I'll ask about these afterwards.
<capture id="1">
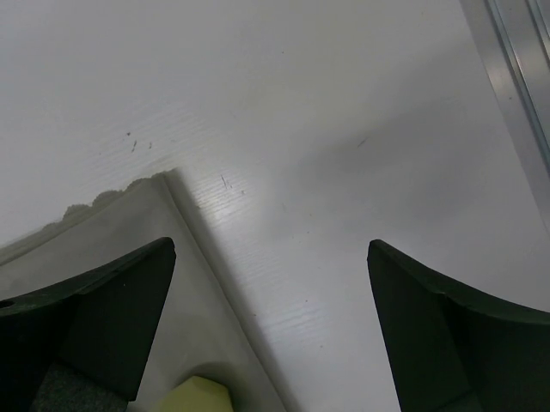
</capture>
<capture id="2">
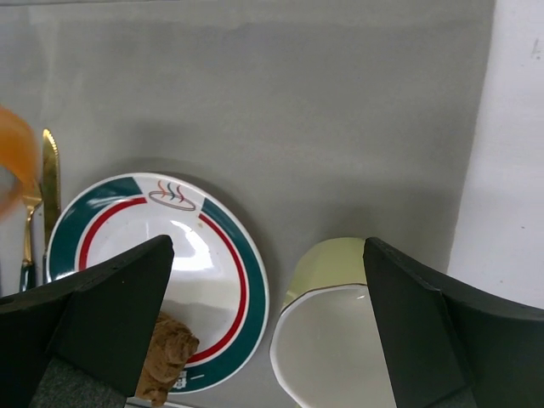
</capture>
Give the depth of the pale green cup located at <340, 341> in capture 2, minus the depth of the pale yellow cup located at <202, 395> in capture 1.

-2.6 inches

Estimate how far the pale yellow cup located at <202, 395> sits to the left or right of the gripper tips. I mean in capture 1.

left: 2.4 inches

